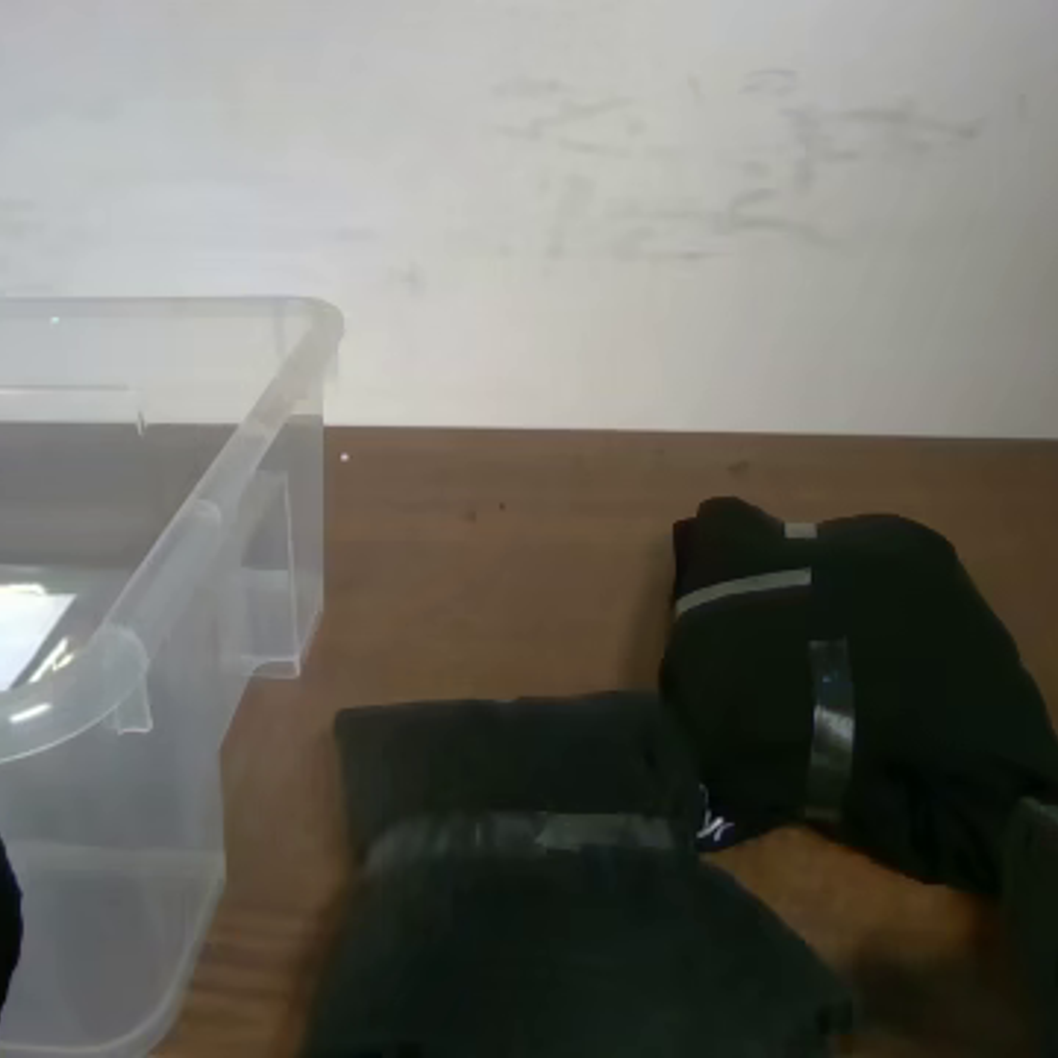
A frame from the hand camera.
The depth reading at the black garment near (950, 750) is 0.292 metres.
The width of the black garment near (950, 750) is 0.122 metres.
